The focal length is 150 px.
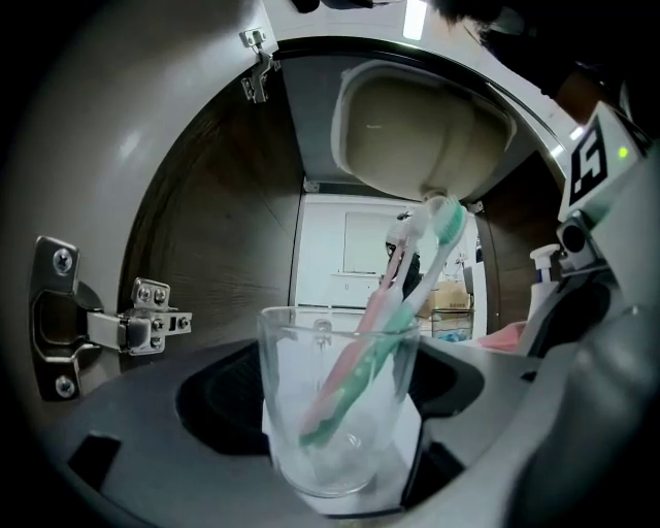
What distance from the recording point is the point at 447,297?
2146mm

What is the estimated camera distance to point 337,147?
39.5 centimetres

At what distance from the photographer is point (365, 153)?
334mm

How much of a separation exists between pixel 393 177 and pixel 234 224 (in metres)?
0.38

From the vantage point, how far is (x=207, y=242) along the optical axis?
0.12 m

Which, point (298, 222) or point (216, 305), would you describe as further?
point (298, 222)

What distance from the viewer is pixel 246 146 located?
0.526 feet

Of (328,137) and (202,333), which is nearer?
(202,333)

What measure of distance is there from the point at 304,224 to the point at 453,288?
11.603 ft

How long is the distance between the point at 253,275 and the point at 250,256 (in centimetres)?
3.1

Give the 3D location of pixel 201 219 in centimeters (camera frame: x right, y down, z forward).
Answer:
(-11.6, -3.9, 11.2)

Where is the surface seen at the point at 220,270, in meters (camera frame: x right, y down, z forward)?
(-0.119, 0.009, 0.144)

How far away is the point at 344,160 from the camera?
1.362ft

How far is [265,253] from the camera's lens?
0.26 metres

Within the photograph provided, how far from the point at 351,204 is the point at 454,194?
4.04 meters

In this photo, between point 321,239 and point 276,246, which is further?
point 321,239

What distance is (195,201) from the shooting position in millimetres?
102
